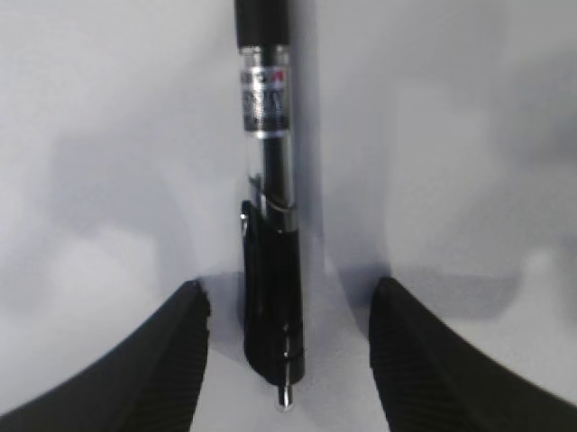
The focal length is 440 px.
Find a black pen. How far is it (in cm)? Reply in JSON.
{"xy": [273, 310], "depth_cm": 10.9}
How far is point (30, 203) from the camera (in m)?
0.113
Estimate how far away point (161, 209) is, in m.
0.112
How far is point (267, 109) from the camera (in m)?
0.096
